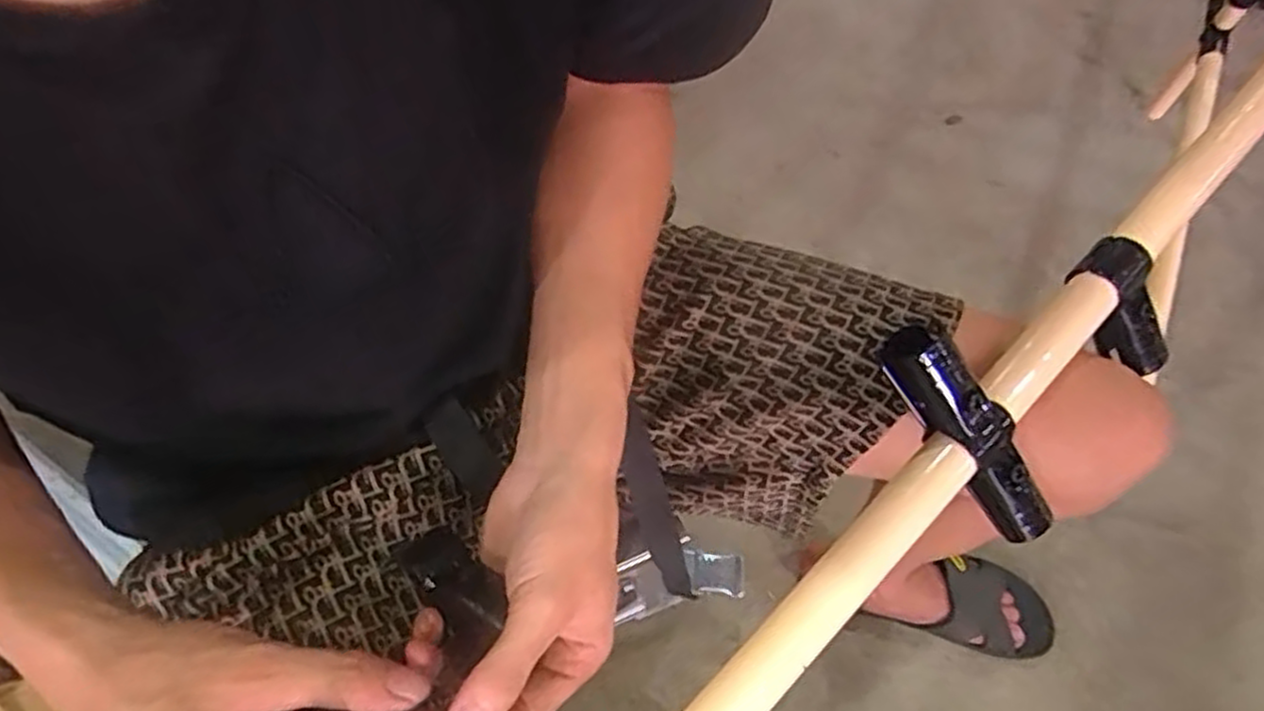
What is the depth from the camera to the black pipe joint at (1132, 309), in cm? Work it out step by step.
Edge pixels: (1099, 240), (1158, 372)
Actual span across the line of sight ≈ 8.4 cm
Apparent span = √((1158 - 1099)² + (372 - 240)²) = 145 px
Focal length ≈ 750 px
Distance from the camera = focal length × actual span / apparent span = 750 × 8.4 / 145 = 43.4 cm
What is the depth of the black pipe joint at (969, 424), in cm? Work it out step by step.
Edge pixels: (898, 329), (1046, 530)
Actual span across the line of sight ≈ 13.0 cm
Apparent span = √((1046 - 898)² + (530 - 329)²) = 250 px
Distance from the camera = focal length × actual span / apparent span = 750 × 13.0 / 250 = 39.0 cm
